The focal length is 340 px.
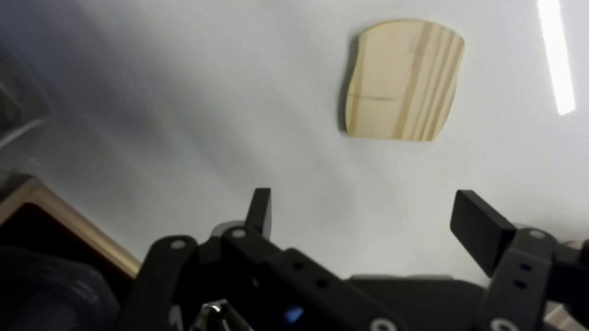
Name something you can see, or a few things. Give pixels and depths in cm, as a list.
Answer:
- wooden block (405,80): 20.2 cm

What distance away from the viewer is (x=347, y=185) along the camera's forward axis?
0.241 meters

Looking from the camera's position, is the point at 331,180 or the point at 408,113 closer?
the point at 408,113

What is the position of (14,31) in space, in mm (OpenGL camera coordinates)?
(-155, 74, -185)

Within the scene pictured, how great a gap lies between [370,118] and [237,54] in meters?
0.090

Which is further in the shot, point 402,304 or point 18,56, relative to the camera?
point 18,56

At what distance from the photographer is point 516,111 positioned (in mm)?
218

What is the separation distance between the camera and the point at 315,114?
0.705 ft

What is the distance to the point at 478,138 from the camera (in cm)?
22.7

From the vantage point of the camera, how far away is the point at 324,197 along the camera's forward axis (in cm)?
24.6

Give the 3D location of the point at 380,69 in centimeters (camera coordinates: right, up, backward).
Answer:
(4.9, 5.8, -19.9)

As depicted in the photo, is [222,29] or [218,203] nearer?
[222,29]

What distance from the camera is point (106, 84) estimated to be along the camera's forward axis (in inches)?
7.91

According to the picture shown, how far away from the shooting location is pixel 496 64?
203 millimetres

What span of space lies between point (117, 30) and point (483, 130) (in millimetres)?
232

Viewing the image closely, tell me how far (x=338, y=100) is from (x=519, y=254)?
13.8 centimetres

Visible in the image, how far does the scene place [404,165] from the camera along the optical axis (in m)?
0.235
